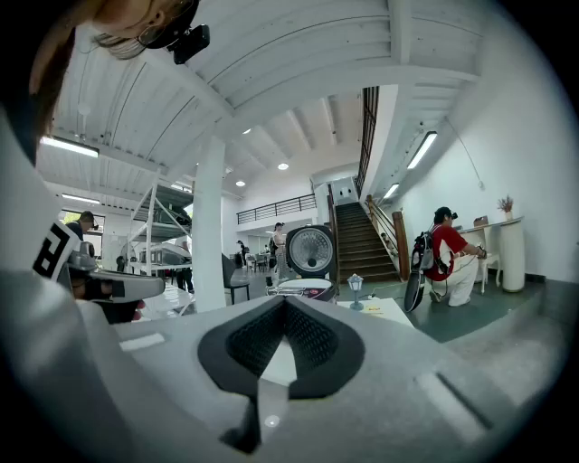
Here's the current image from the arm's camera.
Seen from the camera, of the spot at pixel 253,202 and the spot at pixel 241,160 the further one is the spot at pixel 253,202.
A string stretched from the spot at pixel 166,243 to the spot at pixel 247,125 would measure 1.7 m.
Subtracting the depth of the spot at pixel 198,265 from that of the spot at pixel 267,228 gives 5.9 m.
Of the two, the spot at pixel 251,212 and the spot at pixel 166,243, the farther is the spot at pixel 251,212.
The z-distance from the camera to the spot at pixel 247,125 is 1.4 m.
